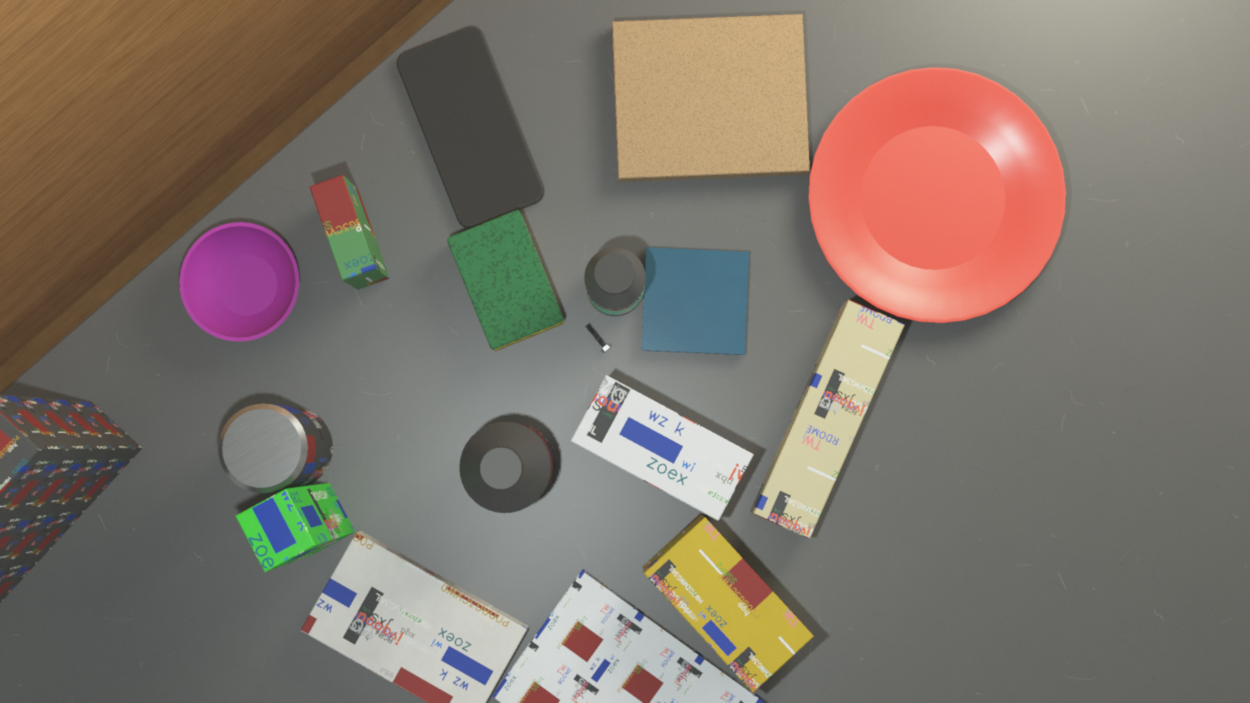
(1) Tell me how far into the scene the box near (x=710, y=98) sits, measured from the camera.
Solution: The box near (x=710, y=98) lies at roughly 5 feet from the camera.
(2) Compared with the spot at pixel (x=263, y=517), is the spot at pixel (x=1088, y=591) closer to the camera?
Solution: no
(3) Do you think the spot at pixel (x=32, y=144) or the can near (x=274, y=448) is closer to the camera?
Solution: Between the spot at pixel (x=32, y=144) and the can near (x=274, y=448), the one that comes first in depth is the can near (x=274, y=448).
(4) How far away from the viewer does the spot at pixel (x=320, y=359) sit?
Solution: The range from the camera to the spot at pixel (x=320, y=359) is 5 feet.
